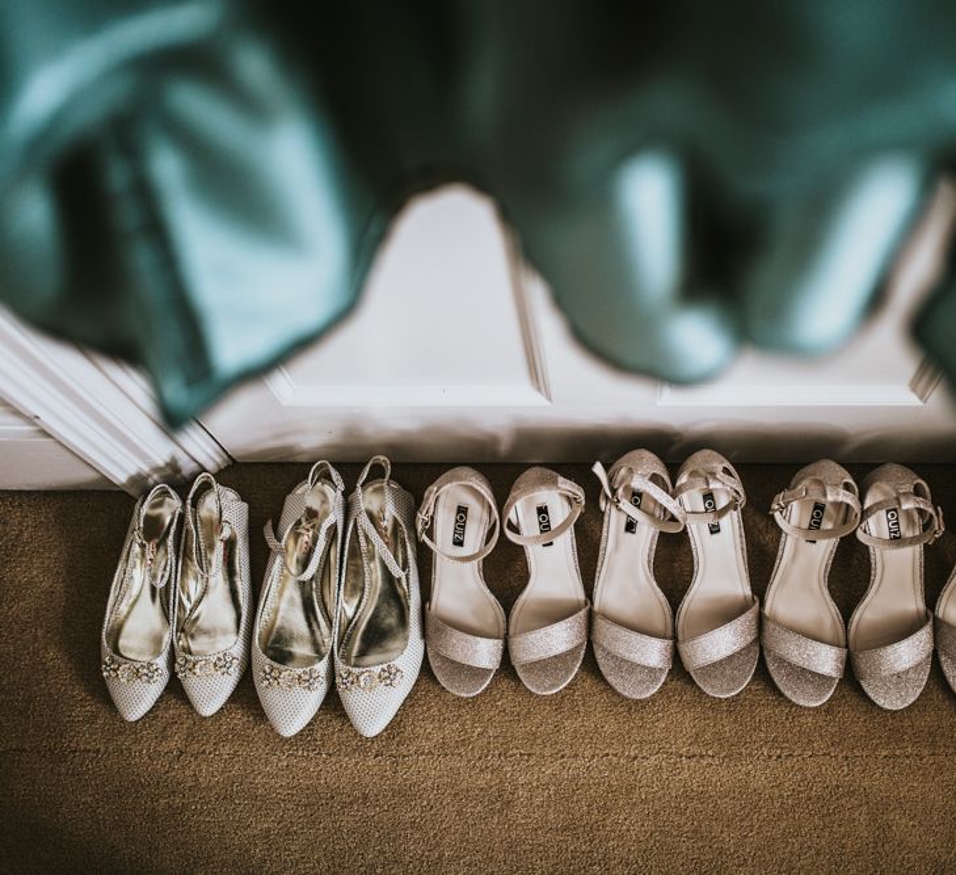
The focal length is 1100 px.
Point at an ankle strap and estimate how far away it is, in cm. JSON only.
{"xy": [821, 496], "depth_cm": 94.8}
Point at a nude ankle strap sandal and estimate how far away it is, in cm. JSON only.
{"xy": [893, 588], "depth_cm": 96.6}
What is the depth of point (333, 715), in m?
0.979
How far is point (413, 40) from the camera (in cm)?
50.8
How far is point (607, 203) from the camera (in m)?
0.524
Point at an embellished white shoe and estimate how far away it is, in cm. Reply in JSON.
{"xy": [379, 602], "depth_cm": 98.8}
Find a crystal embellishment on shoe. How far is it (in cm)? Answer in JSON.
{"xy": [369, 677], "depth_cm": 94.6}
